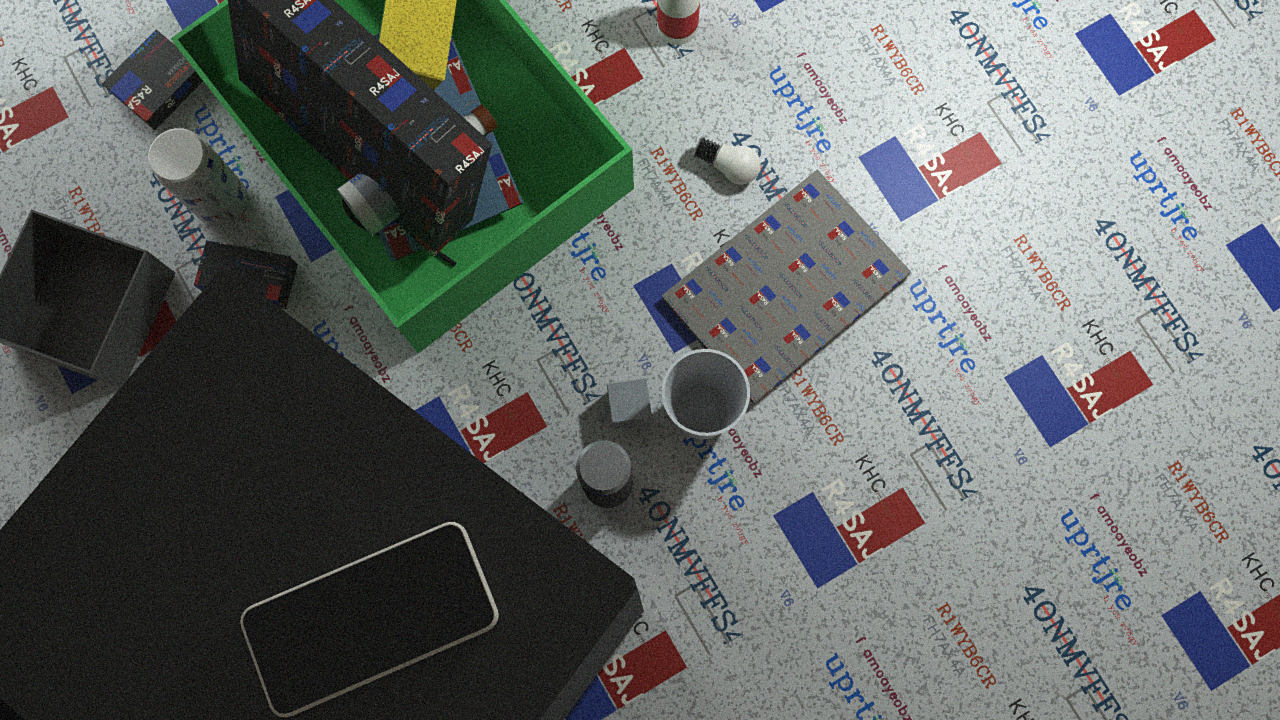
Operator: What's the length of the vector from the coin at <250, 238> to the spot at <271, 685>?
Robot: About 0.79 m apart.
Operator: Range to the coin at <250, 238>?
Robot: About 1.45 m.
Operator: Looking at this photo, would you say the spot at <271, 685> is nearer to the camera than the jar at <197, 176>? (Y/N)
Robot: Y
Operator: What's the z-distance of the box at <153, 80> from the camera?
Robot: The camera is 1.47 m from the box at <153, 80>.
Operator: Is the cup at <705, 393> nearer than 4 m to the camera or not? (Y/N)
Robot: Y
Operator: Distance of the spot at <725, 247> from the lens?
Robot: That's 1.43 m.
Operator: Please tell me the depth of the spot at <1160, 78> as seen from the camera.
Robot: That's 1.48 m.
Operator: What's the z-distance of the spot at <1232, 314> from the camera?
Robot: Depth: 1.43 m.
